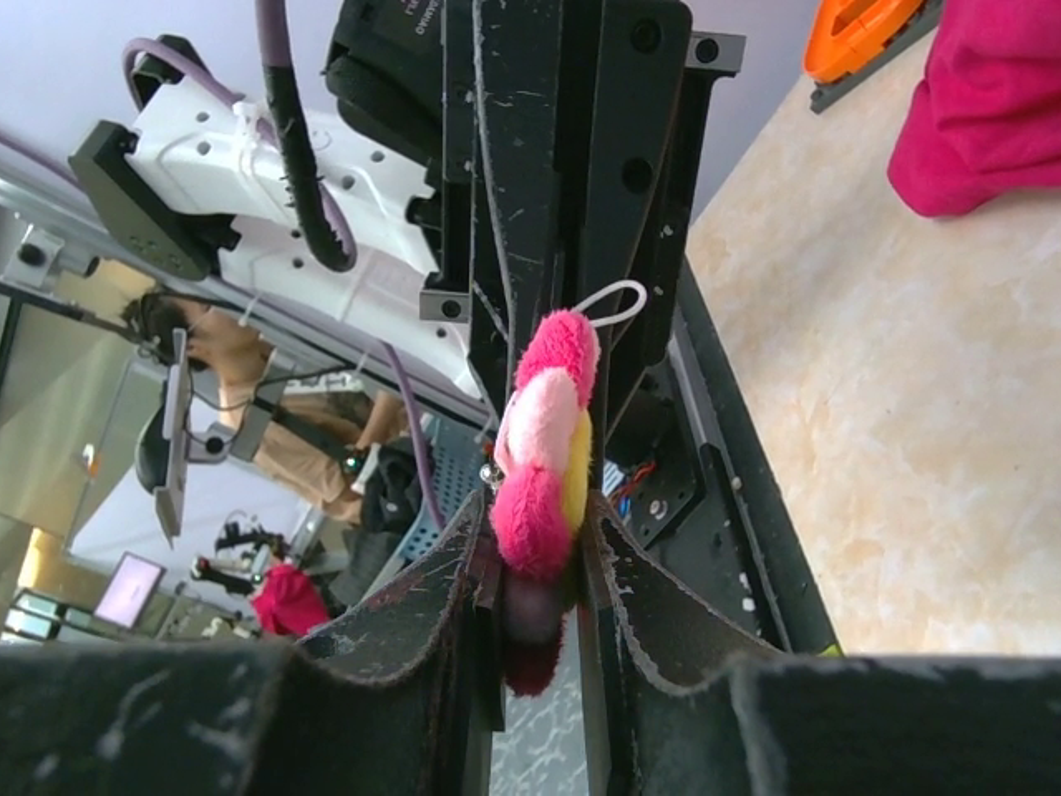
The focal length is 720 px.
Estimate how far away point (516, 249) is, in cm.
16.8
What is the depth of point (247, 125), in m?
0.364
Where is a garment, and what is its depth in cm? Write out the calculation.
Position in the image: (290, 609)
Opposite edges: (258, 618), (314, 586)
Span in the image = √((314 - 258)² + (618 - 586)²) = 64 px
True span ≈ 24.1 cm
Distance = focal length · true span / span in the image = 720 · 24.1 / 64 = 271.1 cm
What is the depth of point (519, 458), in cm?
11.1
